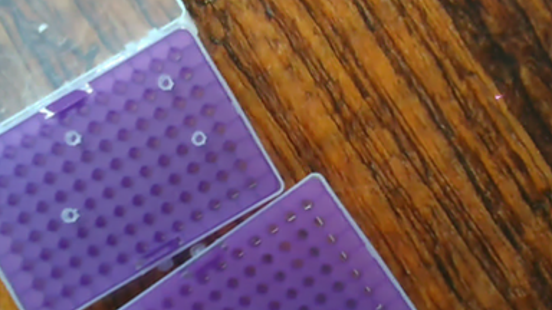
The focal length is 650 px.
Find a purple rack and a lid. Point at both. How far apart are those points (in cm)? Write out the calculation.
Purple rack: pixel (120, 175), depth ≈ 27.0 cm
Lid: pixel (5, 26), depth ≈ 31.5 cm
Difference in the image plane ≈ 10.0 cm
Depth difference = 31.5 − 27.0 = 4.5 cm
Total distance = √(difference in the image plane² + depth difference²) = √(10.0² + 4.5²) = 11.0 cm
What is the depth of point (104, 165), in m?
0.270
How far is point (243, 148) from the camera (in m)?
0.270
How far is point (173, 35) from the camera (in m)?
0.270
